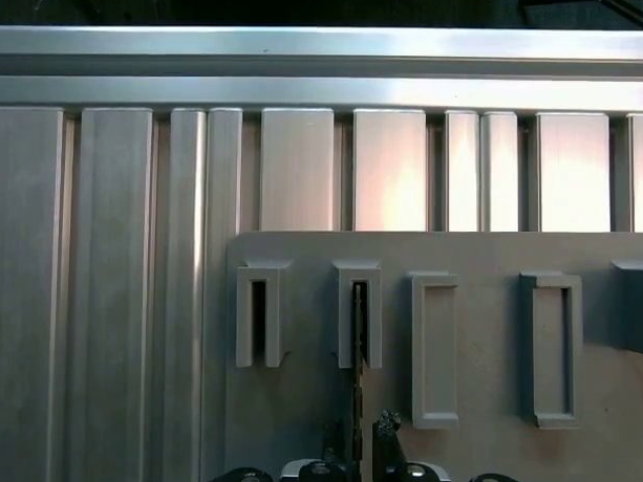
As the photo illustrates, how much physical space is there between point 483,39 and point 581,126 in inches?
2.23

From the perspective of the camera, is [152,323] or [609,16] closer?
[152,323]

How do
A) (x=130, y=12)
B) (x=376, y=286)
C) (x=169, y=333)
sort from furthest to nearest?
(x=130, y=12) > (x=169, y=333) > (x=376, y=286)

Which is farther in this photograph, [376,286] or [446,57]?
[446,57]

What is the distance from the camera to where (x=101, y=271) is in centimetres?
17.3

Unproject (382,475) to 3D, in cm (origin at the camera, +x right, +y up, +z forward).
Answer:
(1.8, -6.8, 11.8)

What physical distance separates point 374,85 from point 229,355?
0.129 m

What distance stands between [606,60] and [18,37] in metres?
0.253

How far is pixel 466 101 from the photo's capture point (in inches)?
7.01

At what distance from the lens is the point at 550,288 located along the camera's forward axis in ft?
0.532

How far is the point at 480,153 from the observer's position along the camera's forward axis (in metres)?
0.179

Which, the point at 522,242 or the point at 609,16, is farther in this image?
the point at 609,16

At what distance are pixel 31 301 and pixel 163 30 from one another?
0.128m

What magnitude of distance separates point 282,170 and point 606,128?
141mm

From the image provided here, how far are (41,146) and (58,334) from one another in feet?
0.264

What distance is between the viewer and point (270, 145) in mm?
176

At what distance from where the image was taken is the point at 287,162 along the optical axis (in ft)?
0.577

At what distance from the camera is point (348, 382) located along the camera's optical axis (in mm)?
169

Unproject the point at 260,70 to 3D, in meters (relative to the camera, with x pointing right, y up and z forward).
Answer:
(-0.026, 0.073, 0.179)

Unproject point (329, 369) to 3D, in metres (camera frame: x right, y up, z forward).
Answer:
(0.003, -0.052, 0.169)

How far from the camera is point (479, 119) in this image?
18.0cm

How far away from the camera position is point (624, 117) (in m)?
0.182

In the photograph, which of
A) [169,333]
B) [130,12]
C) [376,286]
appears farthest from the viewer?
[130,12]
